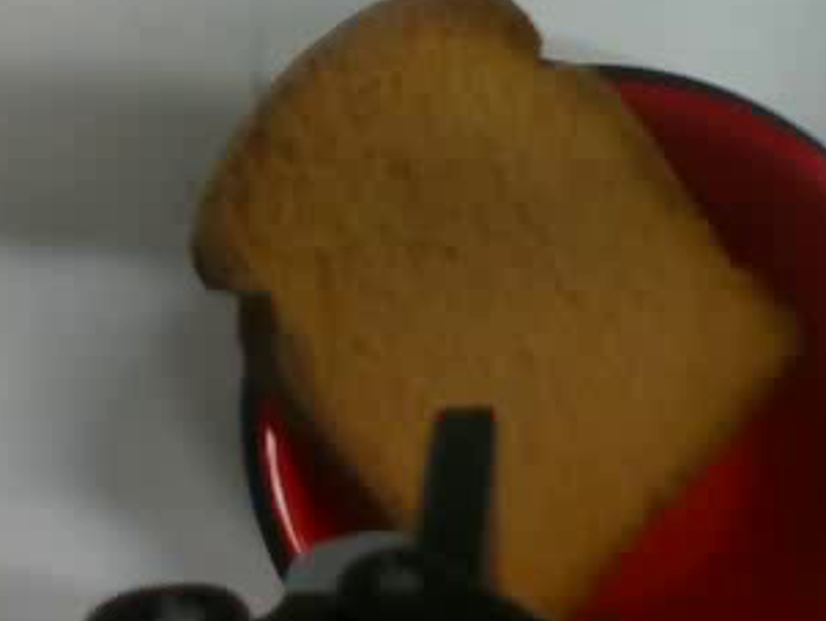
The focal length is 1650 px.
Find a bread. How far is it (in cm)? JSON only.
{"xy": [463, 228], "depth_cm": 36.2}
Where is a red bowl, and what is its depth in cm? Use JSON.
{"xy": [791, 562], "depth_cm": 38.9}
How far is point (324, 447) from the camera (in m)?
0.355
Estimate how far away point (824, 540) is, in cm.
38.4
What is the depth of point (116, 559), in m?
0.403
